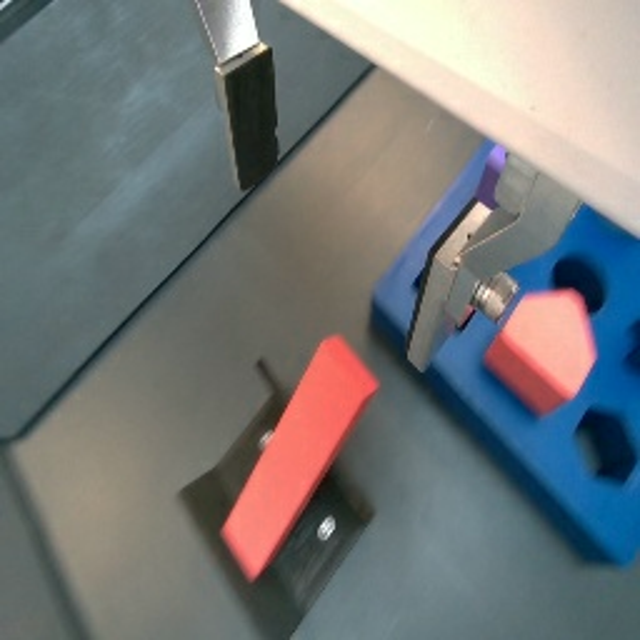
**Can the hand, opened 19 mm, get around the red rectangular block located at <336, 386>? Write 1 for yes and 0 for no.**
0

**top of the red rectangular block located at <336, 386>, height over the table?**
~114 mm

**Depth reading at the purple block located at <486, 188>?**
~323 mm

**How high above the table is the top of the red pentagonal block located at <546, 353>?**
~101 mm

